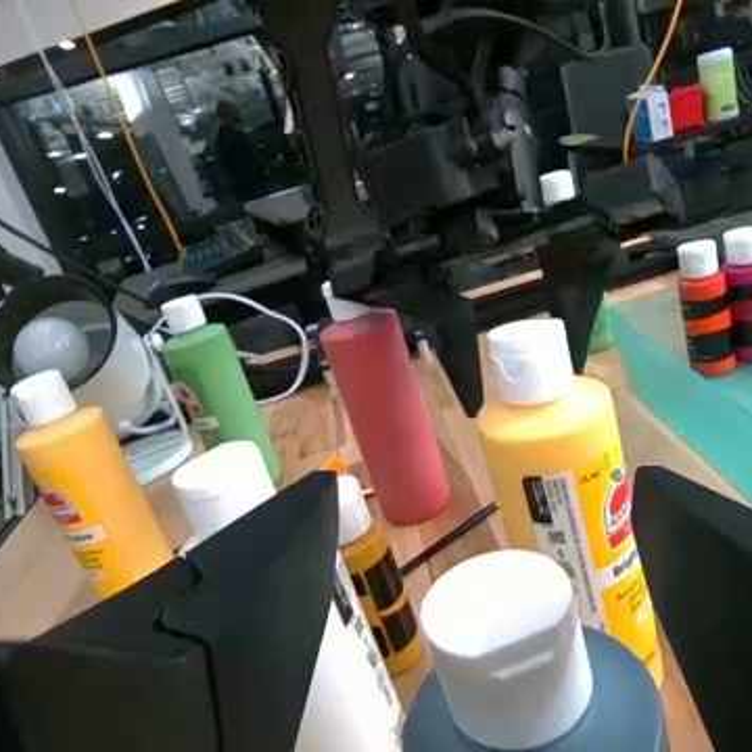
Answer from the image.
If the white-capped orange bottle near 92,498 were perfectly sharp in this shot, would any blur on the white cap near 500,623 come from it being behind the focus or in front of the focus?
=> in front of the focus
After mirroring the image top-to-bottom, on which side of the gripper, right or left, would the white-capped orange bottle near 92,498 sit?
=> left
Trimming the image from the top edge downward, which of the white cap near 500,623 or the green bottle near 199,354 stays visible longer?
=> the white cap
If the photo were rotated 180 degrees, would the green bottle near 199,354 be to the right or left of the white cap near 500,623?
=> right
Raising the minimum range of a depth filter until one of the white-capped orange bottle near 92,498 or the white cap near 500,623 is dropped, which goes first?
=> the white cap
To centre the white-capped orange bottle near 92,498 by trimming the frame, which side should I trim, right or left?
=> right
